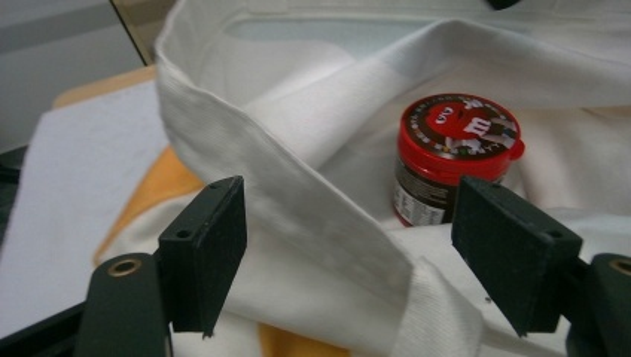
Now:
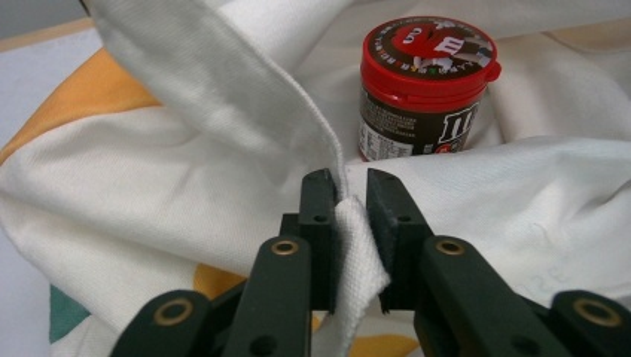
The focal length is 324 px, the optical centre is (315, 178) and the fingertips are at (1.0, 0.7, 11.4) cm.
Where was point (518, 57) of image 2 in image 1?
[544, 123]
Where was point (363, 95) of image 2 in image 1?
[400, 164]
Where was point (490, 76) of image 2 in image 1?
[515, 155]
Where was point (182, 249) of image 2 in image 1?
[249, 313]
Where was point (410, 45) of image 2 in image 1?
[442, 125]
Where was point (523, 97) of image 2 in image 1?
[548, 162]
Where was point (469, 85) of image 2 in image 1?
[495, 164]
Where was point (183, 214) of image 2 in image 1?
[247, 284]
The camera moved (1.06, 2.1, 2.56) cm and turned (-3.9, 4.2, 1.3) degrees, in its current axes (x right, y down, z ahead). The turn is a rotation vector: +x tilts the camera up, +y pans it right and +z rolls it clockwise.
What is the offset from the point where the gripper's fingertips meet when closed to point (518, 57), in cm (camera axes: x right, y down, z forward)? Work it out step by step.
In image 1: (544, 123)
Lens distortion: small
Corrected for the turn = (544, 123) rotated by (3.9, -4.2, -1.3) degrees = (511, 98)
Parallax in y = 98 − 57 = 41 px
Pixels from centre = 98 − 178 = -80 px
Depth = (focal length × move down − pixels from centre × move ahead) ÷ parallax = (324 × 2.1 − (-80) × 2.56) ÷ 41 = (680.4 − (-204.8)) ÷ 41 = 885.2 ÷ 41 = 21.6 cm
Right of the camera ≈ 13.7 cm
Down from the camera ≈ -8.2 cm
Offset = (right, down, depth) − fingertips = (13.7, -8.2, 21.6) − (1.0, 0.7, 11.4) = (12.7, -8.9, 10.2) cm
If I closed now, would that point be between the fingertips? no
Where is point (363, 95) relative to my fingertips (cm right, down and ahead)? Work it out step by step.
In image 1: (400, 164)
Lens distortion: small
Corrected for the turn = (400, 164) rotated by (3.9, -4.2, -1.3) degrees = (375, 141)
Parallax in y = 141 − 95 = 46 px
Pixels from centre = 141 − 178 = -37 px
Depth = (focal length × move down − pixels from centre × move ahead) ÷ parallax = (324 × 2.1 − (-37) × 2.56) ÷ 46 = (680.4 − (-94.72)) ÷ 46 = 775.12 ÷ 46 = 16.9 cm
Right of the camera = (x − centre x) × depth ÷ focal length = (363 − 315) × 16.9 ÷ 324 = 2.5 cm
Down from the camera = (y − centre y) × depth ÷ focal length = (95 − 178) × 16.9 ÷ 324 = -4.3 cm
Offset = (right, down, depth) − fingertips = (2.5, -4.3, 16.9) − (1.0, 0.7, 11.4) = (1.5, -5.0, 5.5) cm
If I closed now, would that point be between the fingertips? no
